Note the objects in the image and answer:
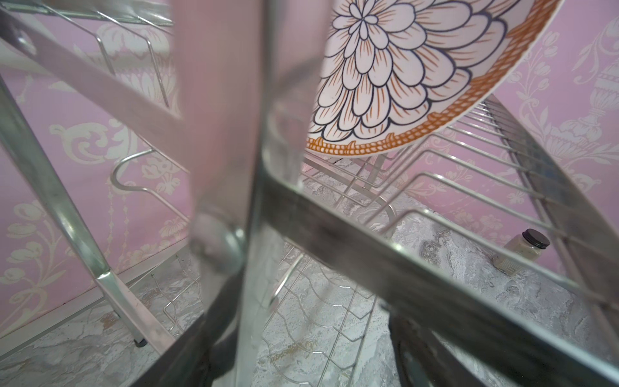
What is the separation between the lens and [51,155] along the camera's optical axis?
22.0 centimetres

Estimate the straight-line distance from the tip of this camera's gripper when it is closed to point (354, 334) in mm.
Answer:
304

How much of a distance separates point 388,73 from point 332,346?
0.34 meters

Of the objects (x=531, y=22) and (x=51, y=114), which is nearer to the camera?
(x=531, y=22)

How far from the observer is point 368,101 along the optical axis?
16.6 cm

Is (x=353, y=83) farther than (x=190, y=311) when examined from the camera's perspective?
No

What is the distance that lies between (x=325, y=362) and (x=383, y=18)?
37.9 centimetres

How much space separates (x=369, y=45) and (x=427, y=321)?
0.18m

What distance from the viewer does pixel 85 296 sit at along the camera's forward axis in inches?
11.86

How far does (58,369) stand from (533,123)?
0.91 meters

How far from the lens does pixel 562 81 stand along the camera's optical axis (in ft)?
1.50

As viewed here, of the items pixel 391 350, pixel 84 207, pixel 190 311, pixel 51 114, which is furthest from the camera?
pixel 391 350

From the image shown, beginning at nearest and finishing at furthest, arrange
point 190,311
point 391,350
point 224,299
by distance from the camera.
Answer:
point 224,299, point 190,311, point 391,350

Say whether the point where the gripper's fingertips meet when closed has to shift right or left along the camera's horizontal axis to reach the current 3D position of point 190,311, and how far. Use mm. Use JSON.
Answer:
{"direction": "left", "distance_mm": 169}

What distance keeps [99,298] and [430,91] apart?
45.3cm

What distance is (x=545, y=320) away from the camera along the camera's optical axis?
0.44 metres

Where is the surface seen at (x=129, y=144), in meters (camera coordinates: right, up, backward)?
(-0.219, 0.052, -0.268)

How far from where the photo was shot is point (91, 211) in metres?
0.27

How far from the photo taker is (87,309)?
291mm

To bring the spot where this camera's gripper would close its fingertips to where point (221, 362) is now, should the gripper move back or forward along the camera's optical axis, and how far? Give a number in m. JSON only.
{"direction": "back", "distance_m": 0.018}

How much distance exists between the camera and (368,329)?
35.1 centimetres

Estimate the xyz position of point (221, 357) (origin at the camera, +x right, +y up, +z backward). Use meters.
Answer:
(-0.030, -0.055, -0.076)

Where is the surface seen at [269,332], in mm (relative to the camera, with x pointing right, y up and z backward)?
(-55, -195, -316)

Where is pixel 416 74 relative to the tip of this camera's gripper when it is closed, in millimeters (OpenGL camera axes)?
(78, 128, -60)

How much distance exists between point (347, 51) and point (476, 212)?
0.67 m

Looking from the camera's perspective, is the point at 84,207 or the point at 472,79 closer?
the point at 472,79

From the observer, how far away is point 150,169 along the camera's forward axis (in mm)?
303
